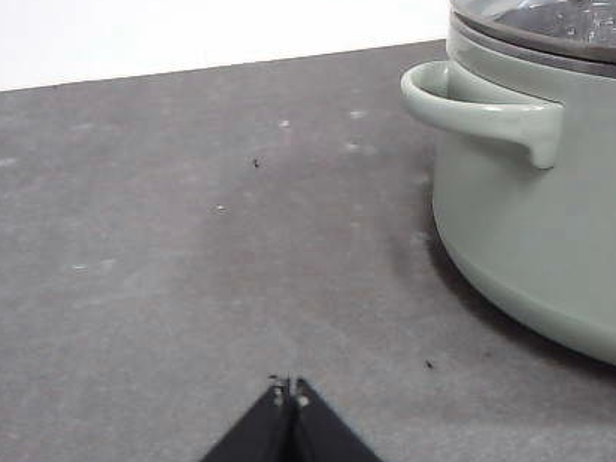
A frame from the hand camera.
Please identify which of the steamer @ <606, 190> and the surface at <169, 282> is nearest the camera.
The steamer @ <606, 190>
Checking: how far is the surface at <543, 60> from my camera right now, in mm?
About 248 millimeters
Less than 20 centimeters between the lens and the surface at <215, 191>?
No
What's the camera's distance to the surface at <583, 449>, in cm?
About 25.9 centimeters
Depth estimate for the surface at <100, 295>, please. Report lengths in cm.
About 37.7 centimeters
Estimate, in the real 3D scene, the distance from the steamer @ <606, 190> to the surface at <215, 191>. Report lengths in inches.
About 11.8 inches
